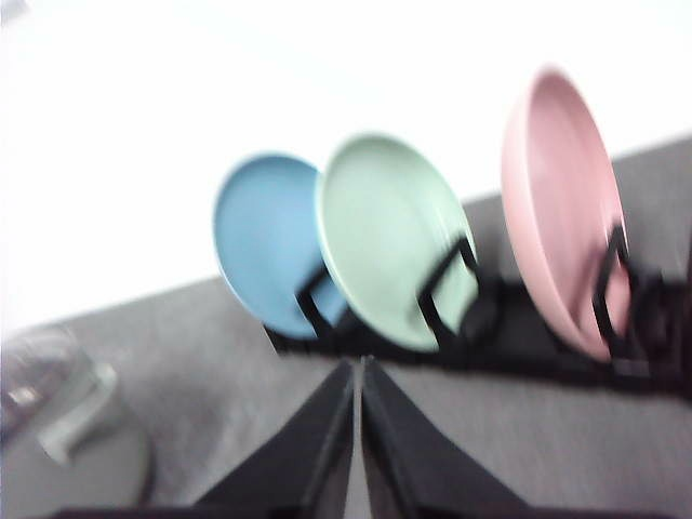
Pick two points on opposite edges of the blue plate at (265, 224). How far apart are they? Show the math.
Actual size ≈ 18.6 cm
Opposite edges: (268, 156), (268, 327)
Size in the image = 327 − 156 = 171 px
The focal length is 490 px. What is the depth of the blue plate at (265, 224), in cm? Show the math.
Depth = focal length × actual size / size in the image = 490 × 18.6 / 171 = 53.3 cm
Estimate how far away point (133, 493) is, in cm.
38.7
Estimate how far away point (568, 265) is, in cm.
37.3
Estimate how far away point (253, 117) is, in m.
0.731
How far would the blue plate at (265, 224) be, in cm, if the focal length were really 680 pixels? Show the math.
Depth = focal length × actual size / size in the image = 680 × 18.6 / 171 = 74.0 cm
